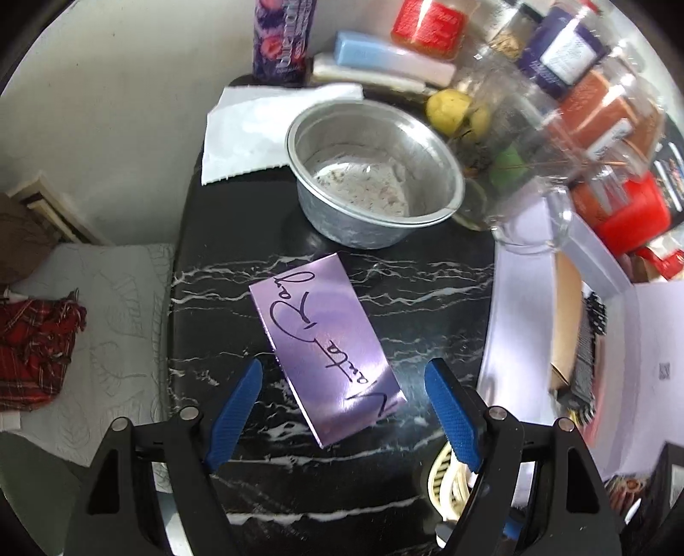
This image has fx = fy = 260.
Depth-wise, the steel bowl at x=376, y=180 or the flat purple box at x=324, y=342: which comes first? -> flat purple box
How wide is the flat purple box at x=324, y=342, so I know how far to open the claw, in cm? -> 4.9
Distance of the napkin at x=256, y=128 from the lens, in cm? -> 16.2
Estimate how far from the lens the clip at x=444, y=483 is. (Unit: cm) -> 10.9
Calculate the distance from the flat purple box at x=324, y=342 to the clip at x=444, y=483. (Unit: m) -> 0.107
